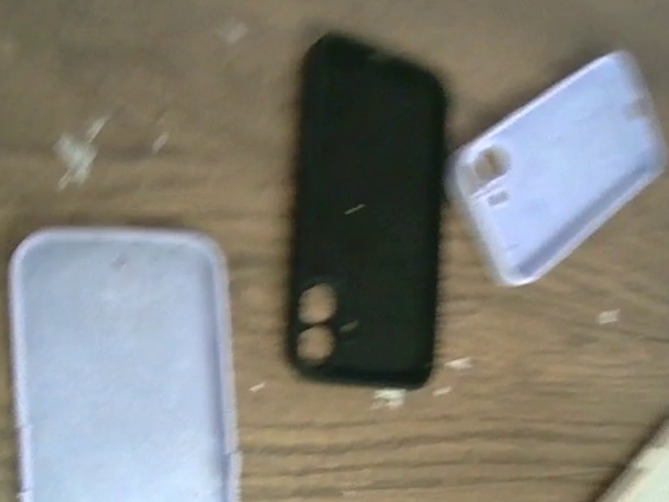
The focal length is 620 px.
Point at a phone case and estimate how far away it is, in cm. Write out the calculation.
Location: (370, 161)
Edge pixels: (357, 383), (378, 51)
Span in the image = √((378 − 357)² + (383 − 51)²) = 333 px
Actual span ≈ 15.0 cm
Distance from the camera = focal length × actual span ÷ span in the image = 620 × 15.0 ÷ 333 = 27.9 cm
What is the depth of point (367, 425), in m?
0.276
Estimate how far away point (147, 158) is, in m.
0.235
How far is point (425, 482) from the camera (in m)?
0.290
